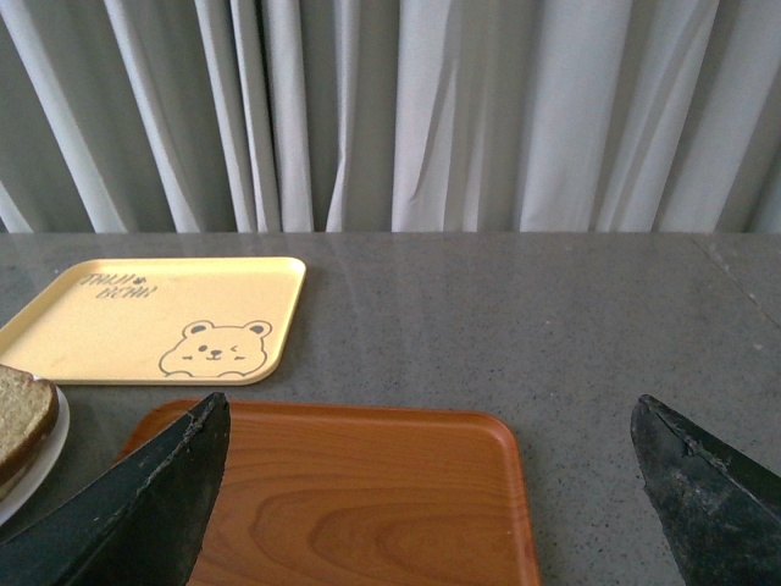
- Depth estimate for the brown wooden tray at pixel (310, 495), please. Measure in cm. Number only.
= 35.0
